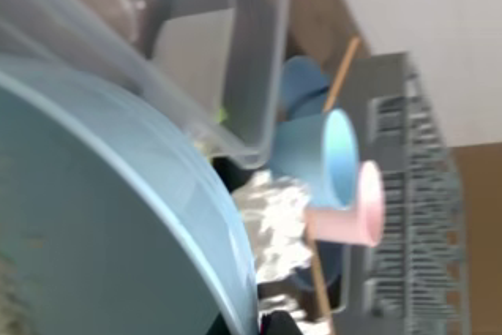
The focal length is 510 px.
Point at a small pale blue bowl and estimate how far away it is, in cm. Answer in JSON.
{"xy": [316, 155], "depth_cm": 36.5}
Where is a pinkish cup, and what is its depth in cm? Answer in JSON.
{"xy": [351, 225], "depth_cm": 43.8}
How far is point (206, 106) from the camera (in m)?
0.288
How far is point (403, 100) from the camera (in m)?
0.604
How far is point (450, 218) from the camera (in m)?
0.975
